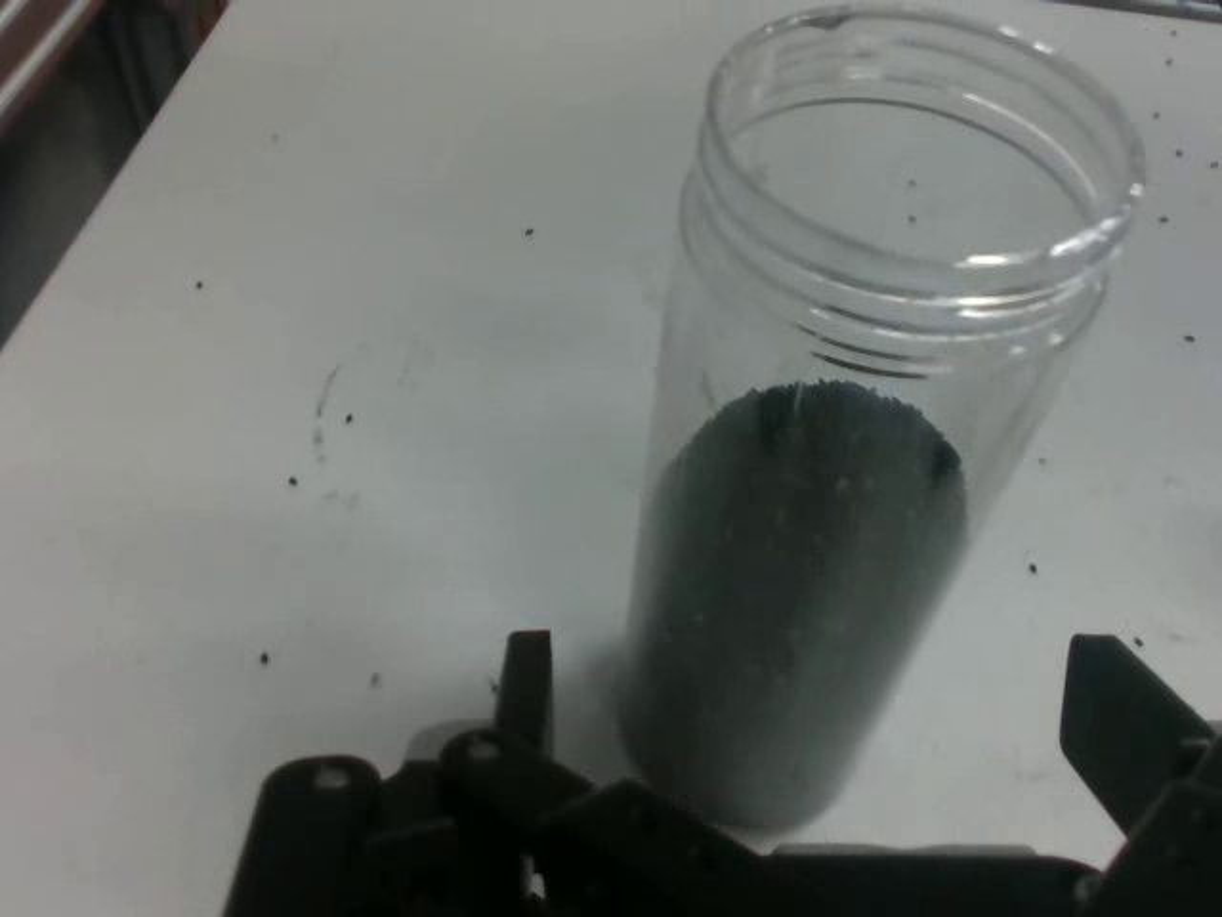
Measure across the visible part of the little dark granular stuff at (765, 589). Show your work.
Real size ~ 6.0 cm
Edge pixels: (642, 528), (903, 658)
Apparent size = sqrt((903 - 642)**2 + (658 - 528)**2) = 292 px
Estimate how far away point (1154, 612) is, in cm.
32.9
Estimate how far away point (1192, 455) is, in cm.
36.8
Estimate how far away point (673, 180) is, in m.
0.441
